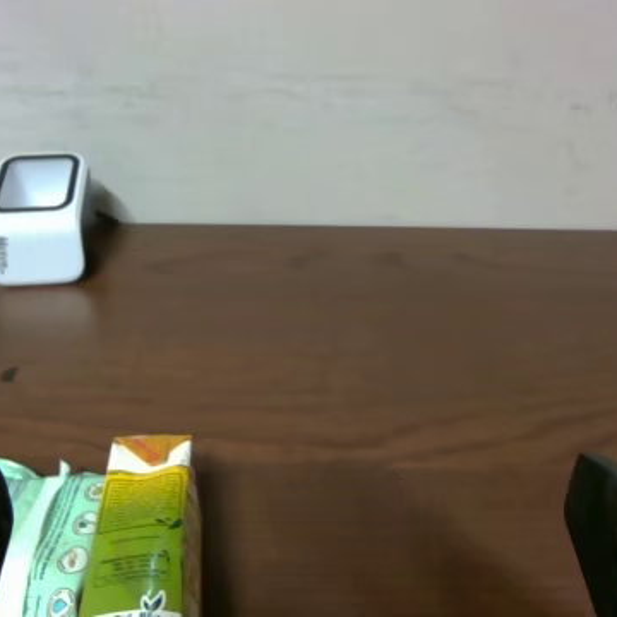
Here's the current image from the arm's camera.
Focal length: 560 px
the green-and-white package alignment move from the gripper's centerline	0.10 m to the left / 0.12 m down.
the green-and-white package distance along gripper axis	0.08 m.
